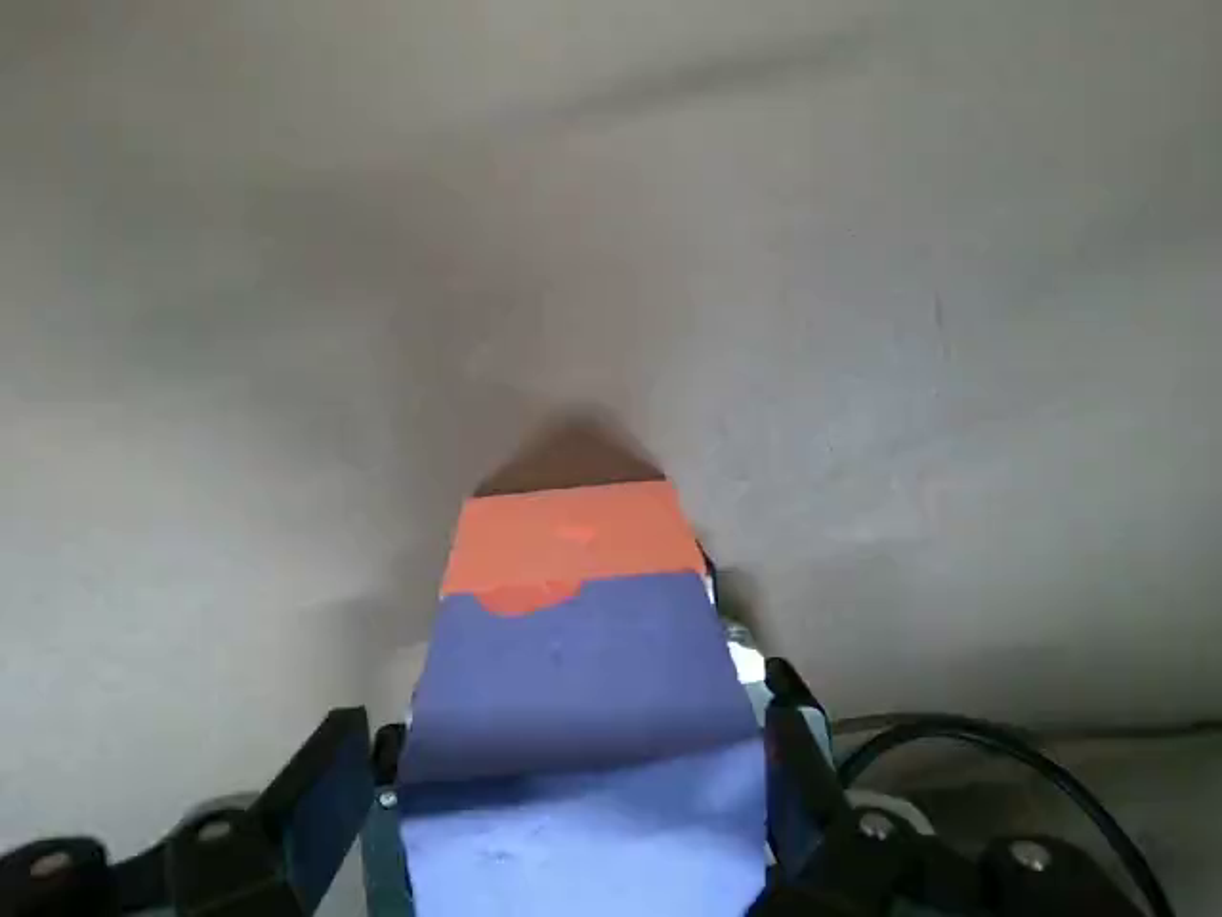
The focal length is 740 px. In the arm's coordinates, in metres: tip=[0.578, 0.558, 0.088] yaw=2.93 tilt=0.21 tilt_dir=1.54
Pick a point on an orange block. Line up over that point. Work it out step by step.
Orange block: pixel (571, 535)
Going straight down, the gripper lands at: (573, 720)
Offset right in the image ~ -0.001 m
Offset up in the image ~ 0.022 m
Image right, in the arm's axes = (cos(yaw), sin(yaw)) = (cos(2.93), sin(2.93)) = (-0.978, 0.210)
Image up, in the arm's axes = (-sin(yaw), cos(yaw)) = (-0.210, -0.978)
Move = offset right * image right + offset up * image up = -0.001 * (-0.978, 0.210) + 0.022 * (-0.210, -0.978) = (-0.004, -0.022) m
Goal = tip + move = (0.578, 0.558) + (-0.004, -0.022) = (0.574, 0.536) m
Length of the move = sqrt((-0.004)**2 + (-0.022)**2) = 0.022 m
Lined up already (within 0.02 m)? 0.022 >= 0.02, so no
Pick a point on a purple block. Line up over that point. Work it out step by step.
Purple block: pixel (575, 707)
Going straight down, the gripper lands at: (573, 720)
Offset right in the image ~ 0.001 m
Offset up in the image ~ 0.020 m
Image right, in the arm's axes = (cos(yaw), sin(yaw)) = (cos(2.93), sin(2.93)) = (-0.978, 0.210)
Image up, in the arm's axes = (-sin(yaw), cos(yaw)) = (-0.210, -0.978)
Move = offset right * image right + offset up * image up = 0.001 * (-0.978, 0.210) + 0.020 * (-0.210, -0.978) = (-0.005, -0.019) m
Goal = tip + move = (0.578, 0.558) + (-0.005, -0.019) = (0.573, 0.539) m
Length of the move = sqrt((-0.005)**2 + (-0.019)**2) = 0.01965 m
Lined up already (within 0.02 m)? 0.01965 < 0.02, so yes
